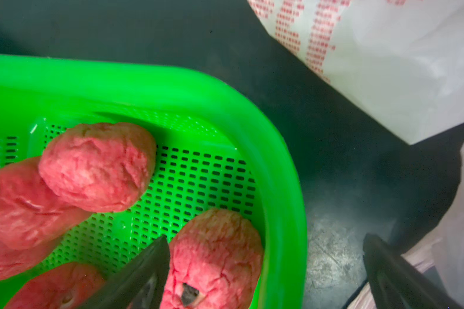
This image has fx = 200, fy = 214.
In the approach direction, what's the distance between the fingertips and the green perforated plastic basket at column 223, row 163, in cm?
About 8.7cm along the axis.
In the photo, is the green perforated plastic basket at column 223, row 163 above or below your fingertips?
The green perforated plastic basket at column 223, row 163 appears above the fingertips in the photo.
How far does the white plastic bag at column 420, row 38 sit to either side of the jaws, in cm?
It's 7.9cm right.
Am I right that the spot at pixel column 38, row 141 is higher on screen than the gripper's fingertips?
Yes.
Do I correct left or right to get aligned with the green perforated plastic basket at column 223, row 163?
My answer: left.
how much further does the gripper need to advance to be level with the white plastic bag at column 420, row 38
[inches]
1.8in or so.
